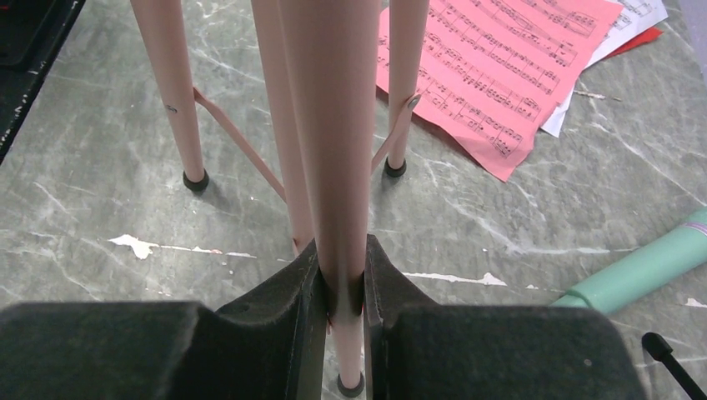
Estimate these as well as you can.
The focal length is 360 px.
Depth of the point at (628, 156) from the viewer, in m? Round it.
0.38 meters
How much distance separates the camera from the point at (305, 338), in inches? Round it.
3 inches
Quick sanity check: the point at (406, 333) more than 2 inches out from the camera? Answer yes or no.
no
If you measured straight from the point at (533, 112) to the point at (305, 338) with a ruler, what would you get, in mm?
373 millimeters
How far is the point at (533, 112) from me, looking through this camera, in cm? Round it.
37 centimeters
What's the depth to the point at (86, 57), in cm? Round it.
34 centimeters
